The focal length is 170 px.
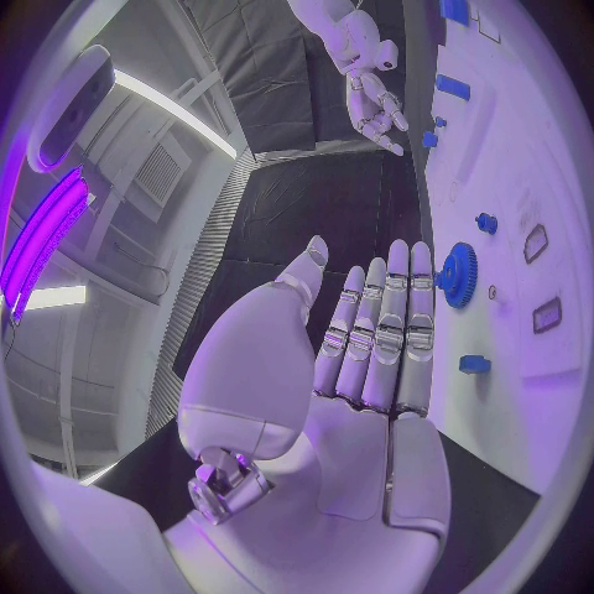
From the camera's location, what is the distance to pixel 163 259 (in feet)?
4.945

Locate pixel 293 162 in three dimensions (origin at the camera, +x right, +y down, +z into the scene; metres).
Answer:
(-0.047, -0.812, 1.109)

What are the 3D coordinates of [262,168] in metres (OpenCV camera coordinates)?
(-0.313, -0.873, 1.245)

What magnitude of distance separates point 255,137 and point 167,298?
57.16 inches

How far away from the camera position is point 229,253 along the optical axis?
3.726ft

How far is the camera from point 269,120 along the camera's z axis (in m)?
0.966

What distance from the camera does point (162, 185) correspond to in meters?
1.484

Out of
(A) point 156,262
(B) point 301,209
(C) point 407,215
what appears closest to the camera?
(C) point 407,215

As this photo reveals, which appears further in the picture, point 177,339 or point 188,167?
point 188,167

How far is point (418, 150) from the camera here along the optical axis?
29.8cm

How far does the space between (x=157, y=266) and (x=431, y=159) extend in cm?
227.7

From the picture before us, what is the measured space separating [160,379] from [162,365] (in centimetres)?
10.9

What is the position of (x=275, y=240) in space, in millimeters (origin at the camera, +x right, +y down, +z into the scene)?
(-147, -274, 971)

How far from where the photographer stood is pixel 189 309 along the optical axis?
1224 millimetres

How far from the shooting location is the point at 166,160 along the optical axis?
1432mm

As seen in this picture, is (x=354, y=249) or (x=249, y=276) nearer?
(x=354, y=249)

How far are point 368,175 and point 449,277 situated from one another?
0.901 meters

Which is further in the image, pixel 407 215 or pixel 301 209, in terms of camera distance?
pixel 301 209

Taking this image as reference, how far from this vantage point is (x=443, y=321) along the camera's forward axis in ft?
0.566

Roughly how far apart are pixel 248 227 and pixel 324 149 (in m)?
0.728

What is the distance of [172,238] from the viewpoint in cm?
154.5

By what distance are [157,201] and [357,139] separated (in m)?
2.198

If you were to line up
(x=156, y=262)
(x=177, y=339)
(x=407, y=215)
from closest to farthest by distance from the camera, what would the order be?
(x=407, y=215) < (x=177, y=339) < (x=156, y=262)
